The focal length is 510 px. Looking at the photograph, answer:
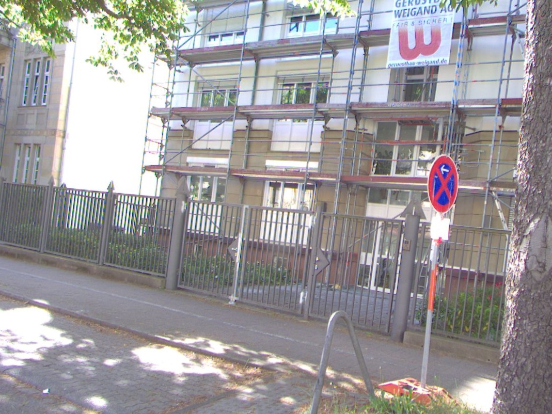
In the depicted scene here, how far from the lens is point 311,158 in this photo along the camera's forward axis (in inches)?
605

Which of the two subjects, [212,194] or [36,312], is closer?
[36,312]

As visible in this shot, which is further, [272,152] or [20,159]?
[20,159]

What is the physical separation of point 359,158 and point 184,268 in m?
6.87

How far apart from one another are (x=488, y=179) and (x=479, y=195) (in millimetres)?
473

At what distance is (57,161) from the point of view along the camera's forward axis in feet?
83.4

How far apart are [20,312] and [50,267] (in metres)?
5.87

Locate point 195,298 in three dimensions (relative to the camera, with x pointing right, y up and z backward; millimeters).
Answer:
(-1635, -1842, -10754)

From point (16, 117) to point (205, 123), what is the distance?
12.3m

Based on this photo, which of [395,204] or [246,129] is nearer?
[395,204]

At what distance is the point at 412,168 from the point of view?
1521 centimetres

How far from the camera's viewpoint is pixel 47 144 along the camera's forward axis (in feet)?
84.2

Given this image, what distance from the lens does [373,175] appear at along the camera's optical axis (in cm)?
1633

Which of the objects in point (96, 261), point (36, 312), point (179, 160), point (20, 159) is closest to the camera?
point (36, 312)

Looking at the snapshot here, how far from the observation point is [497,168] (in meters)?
13.1

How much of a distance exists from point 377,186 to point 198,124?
8.40 meters

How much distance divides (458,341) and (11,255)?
1255 centimetres

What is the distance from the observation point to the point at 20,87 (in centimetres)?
2757

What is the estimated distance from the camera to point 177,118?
65.7 ft

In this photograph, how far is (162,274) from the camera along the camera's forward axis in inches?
463

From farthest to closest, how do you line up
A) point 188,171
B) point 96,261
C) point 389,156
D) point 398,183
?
point 188,171 > point 389,156 > point 96,261 > point 398,183

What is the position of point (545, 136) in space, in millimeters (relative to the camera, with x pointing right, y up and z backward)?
(1742, 449, -3166)

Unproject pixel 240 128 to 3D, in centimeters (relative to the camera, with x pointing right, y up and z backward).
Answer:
(-119, 263, -1863)
